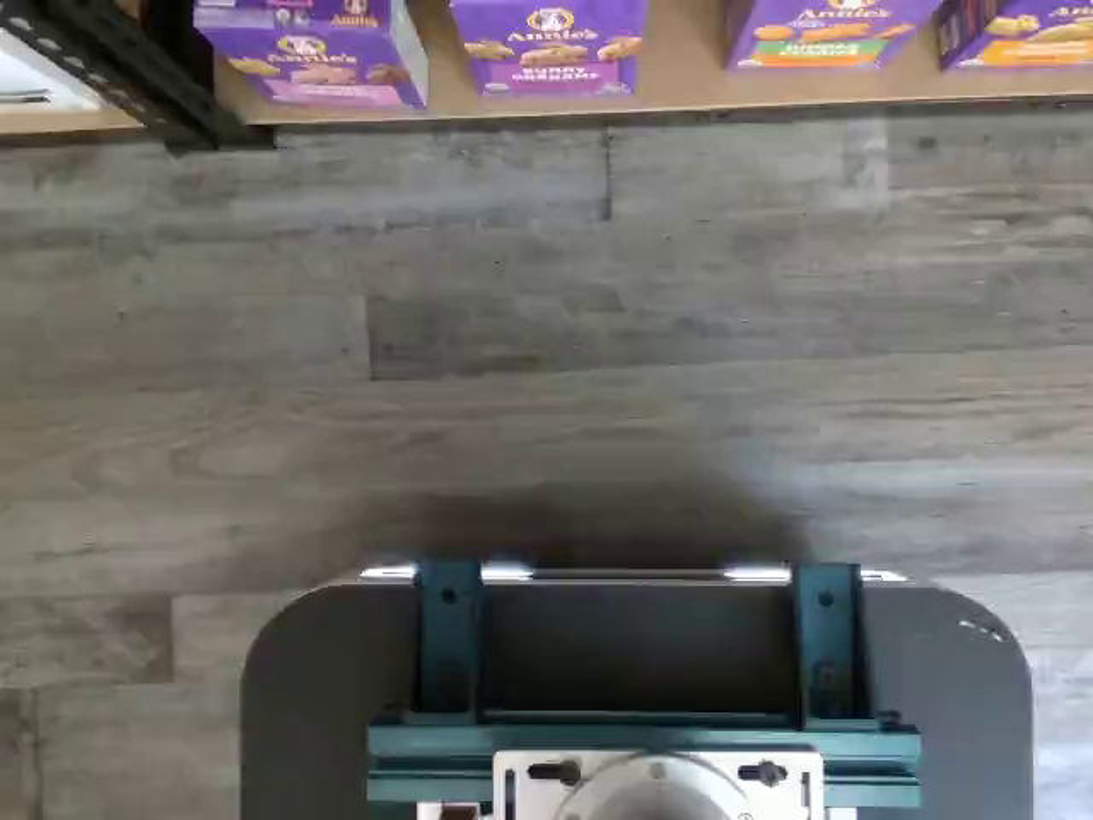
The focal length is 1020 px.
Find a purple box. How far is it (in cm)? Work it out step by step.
Location: (306, 50)
Edge pixels: (217, 55), (410, 55)
Size in pixels = 410 - 217 = 193 px
Physical size ≈ 14.6 cm
Distance from the camera = focal length × physical size / size in pixels = 1020 × 14.6 / 193 = 77.2 cm
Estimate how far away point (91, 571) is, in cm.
99.9
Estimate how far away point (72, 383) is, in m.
1.003
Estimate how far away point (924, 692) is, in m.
0.649
